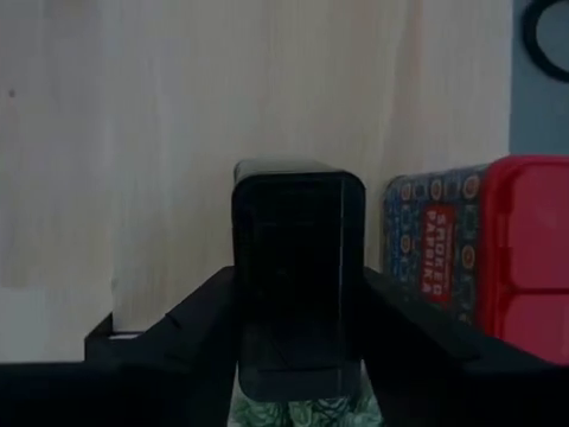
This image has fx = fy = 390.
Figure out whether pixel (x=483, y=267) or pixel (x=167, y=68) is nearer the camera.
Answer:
Pixel (x=483, y=267).
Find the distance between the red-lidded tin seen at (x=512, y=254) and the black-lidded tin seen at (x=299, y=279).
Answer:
2.5 in.
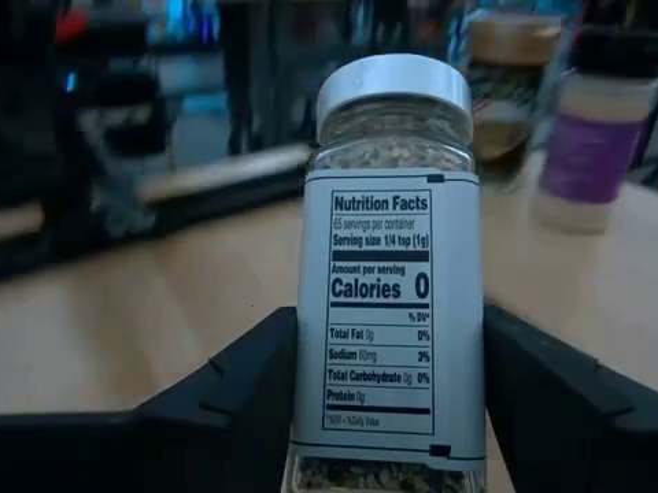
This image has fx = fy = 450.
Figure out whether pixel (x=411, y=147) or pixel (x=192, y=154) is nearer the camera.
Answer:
Pixel (x=411, y=147).
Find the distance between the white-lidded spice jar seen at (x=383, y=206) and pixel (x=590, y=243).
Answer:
8.0 in.
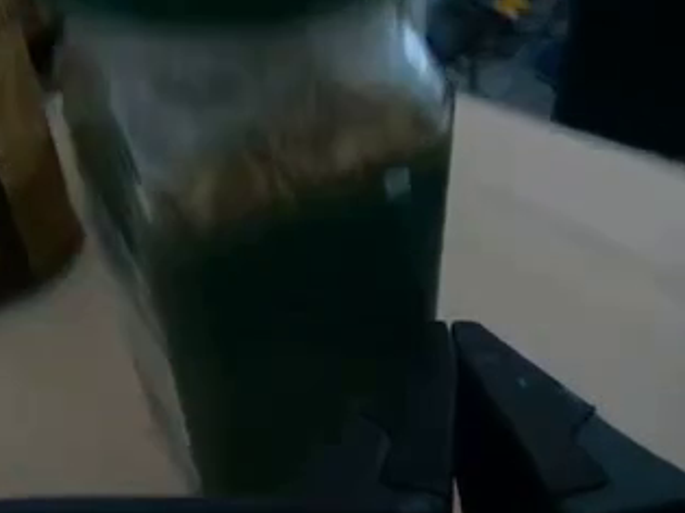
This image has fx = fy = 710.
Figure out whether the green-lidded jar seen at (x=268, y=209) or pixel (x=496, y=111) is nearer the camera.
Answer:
The green-lidded jar seen at (x=268, y=209).
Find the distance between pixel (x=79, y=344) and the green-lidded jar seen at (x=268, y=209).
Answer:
3.8 in.
